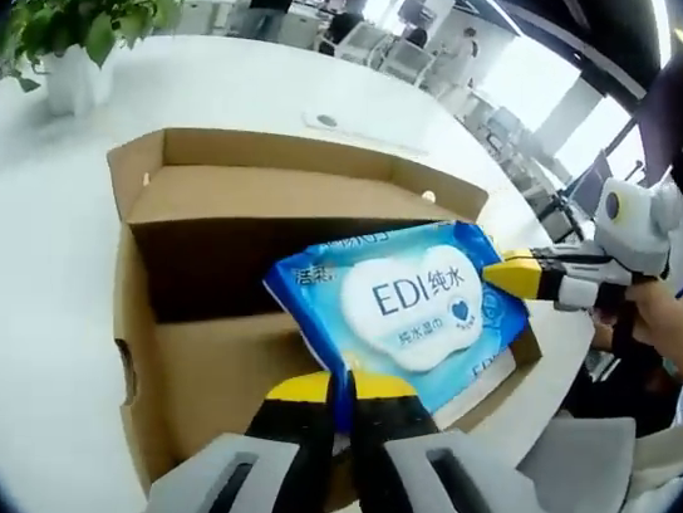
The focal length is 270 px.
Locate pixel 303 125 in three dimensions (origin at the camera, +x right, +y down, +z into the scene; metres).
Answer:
(-0.063, -0.214, 0.394)

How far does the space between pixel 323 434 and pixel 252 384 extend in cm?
12.7

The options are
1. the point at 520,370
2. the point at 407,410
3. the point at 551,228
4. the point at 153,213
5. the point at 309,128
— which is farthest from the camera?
the point at 551,228

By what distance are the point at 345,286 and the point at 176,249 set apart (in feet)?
0.332

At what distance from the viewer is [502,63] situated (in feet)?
11.262

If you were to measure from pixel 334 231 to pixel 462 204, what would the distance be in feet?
0.558

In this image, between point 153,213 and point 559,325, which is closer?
point 153,213

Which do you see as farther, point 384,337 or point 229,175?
point 229,175

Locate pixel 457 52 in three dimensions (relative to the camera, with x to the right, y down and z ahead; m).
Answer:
(1.512, -2.649, 2.444)

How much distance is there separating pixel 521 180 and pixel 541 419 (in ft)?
7.955

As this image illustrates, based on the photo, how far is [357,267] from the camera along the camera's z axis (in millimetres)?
152

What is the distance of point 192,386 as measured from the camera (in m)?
0.148

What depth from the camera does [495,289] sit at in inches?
7.19

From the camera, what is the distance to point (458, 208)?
27.0cm

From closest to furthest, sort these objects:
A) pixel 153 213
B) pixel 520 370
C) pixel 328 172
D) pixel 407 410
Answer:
pixel 407 410
pixel 153 213
pixel 520 370
pixel 328 172

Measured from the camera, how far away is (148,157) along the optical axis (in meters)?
0.160

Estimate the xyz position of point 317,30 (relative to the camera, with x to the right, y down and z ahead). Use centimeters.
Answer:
(-26.7, -241.3, 207.6)

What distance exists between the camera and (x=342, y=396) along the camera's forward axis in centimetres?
10.5

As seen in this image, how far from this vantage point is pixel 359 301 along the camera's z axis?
0.140 metres

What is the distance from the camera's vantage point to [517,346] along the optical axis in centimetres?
20.0

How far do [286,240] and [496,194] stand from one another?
637 mm

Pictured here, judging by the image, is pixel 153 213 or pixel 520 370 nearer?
pixel 153 213

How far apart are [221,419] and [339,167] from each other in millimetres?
292
